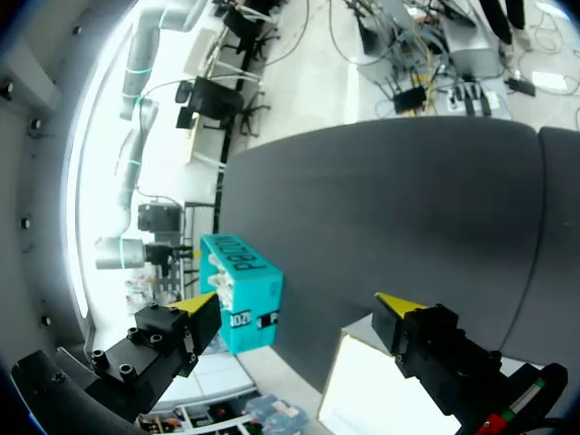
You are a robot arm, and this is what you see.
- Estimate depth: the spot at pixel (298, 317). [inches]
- 21.7 in.
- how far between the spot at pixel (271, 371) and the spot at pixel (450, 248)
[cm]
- 261.2 cm.
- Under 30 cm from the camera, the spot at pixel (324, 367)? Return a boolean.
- False
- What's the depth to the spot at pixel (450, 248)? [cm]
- 26.0 cm.
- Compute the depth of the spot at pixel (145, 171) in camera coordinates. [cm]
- 253.4 cm.
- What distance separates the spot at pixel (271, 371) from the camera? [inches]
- 82.1 in.
